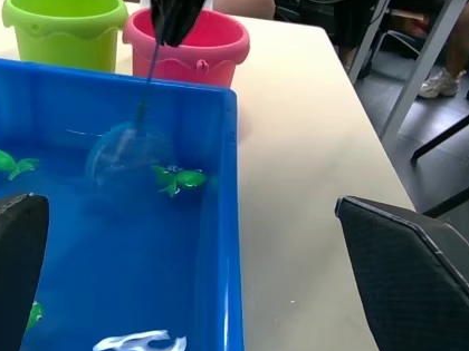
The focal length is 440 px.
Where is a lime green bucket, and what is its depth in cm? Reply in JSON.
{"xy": [65, 20], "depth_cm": 38.1}
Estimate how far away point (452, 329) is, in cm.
6.4
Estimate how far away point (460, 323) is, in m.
0.06
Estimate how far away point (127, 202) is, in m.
0.32
